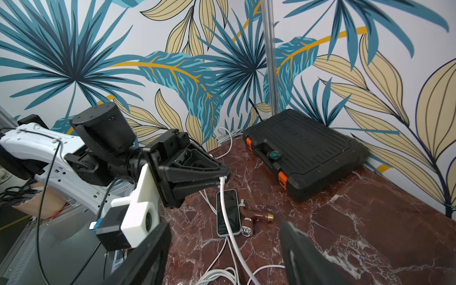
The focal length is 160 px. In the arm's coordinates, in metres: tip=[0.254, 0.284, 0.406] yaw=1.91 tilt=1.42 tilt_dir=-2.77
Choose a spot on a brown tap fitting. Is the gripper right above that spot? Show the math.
Brown tap fitting: pixel (250, 215)
Spot straight below the gripper: below the picture
Error right in the picture ~ -0.001 m
Error up in the picture ~ 0.228 m
Picture right, in the arm's axes = (cos(yaw), sin(yaw)) = (cos(1.91), sin(1.91)) = (-0.333, 0.943)
Picture up, in the arm's axes = (-sin(yaw), cos(yaw)) = (-0.943, -0.333)
Move = error right * picture right + error up * picture up = -0.001 * (-0.333, 0.943) + 0.228 * (-0.943, -0.333) = (-0.215, -0.077) m
Goal = tip + move = (0.254, 0.284) + (-0.215, -0.077) = (0.039, 0.207) m
Length of the move = sqrt((-0.215)**2 + (-0.077)**2) = 0.228 m
Lined up (within 0.02 m)? 0.228 >= 0.02, so no
